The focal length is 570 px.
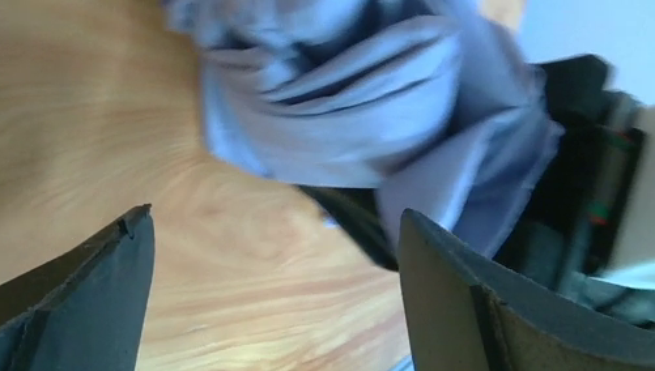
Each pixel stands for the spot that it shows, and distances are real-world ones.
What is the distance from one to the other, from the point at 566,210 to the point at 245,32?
11.2 cm

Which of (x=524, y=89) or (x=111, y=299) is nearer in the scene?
(x=111, y=299)

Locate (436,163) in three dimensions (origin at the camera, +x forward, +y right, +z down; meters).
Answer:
(0.170, 0.032, -0.007)

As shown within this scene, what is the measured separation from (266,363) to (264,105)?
0.21 meters

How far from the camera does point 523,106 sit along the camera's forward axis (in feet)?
0.56

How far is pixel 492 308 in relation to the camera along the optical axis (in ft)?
0.29

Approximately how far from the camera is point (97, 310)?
0.322 feet

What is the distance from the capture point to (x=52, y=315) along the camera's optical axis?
0.08m

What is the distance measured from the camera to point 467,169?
16.4cm

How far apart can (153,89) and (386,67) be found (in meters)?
0.08

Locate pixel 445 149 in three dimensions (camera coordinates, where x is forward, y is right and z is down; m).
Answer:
(0.169, 0.034, -0.011)

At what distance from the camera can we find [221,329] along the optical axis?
270mm

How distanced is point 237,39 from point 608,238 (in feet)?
0.42

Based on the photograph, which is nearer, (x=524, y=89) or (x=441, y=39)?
(x=441, y=39)

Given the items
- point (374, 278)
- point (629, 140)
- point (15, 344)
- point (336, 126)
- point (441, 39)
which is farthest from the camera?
point (374, 278)

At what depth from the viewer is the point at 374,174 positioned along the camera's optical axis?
0.18 metres

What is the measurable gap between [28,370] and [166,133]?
129 mm

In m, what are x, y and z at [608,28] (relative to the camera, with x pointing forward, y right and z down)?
(0.820, 0.397, -0.225)

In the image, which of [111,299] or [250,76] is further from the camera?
[250,76]

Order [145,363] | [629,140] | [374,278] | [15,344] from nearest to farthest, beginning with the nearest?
[15,344]
[629,140]
[145,363]
[374,278]

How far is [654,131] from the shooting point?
179mm

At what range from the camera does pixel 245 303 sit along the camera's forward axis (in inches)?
11.25

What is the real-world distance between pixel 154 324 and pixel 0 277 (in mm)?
80
